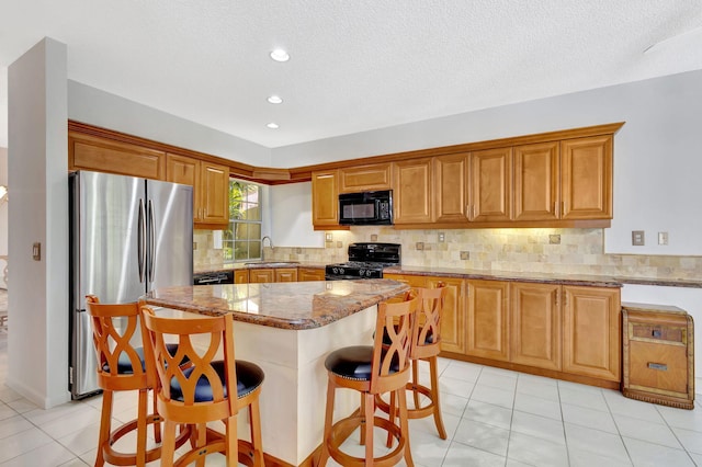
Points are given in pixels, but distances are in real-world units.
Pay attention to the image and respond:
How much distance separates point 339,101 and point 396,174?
107cm

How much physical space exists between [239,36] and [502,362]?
11.7 ft

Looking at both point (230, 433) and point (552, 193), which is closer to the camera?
point (230, 433)

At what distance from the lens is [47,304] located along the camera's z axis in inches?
103

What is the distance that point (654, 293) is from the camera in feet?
9.82

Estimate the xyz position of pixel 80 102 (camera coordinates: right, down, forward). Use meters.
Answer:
(-2.53, -1.23, 3.28)

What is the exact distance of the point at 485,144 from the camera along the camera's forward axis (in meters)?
3.57

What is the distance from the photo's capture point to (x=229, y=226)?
5117 millimetres

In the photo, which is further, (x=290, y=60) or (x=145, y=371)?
(x=290, y=60)

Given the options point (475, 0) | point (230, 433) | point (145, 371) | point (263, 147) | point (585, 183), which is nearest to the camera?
point (230, 433)

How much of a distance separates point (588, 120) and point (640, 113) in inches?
15.4

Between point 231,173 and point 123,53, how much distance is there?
2.14 metres

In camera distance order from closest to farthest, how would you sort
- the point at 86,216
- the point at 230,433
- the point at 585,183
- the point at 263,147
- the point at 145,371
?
the point at 230,433, the point at 145,371, the point at 86,216, the point at 585,183, the point at 263,147

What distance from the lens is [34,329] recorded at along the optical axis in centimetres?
272

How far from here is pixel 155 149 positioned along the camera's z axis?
12.0 ft

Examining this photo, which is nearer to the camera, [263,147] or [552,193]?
[552,193]

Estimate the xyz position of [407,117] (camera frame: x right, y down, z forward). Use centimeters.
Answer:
(67, -138, 418)

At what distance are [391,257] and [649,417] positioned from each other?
2.76 m

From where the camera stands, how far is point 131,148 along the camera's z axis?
11.4 feet

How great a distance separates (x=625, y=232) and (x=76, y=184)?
4.70 metres

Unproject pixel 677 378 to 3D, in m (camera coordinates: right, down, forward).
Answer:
(2.45, 1.09, 2.62)

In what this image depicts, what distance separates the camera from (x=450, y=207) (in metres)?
3.80

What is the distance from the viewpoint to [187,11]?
2.23 meters
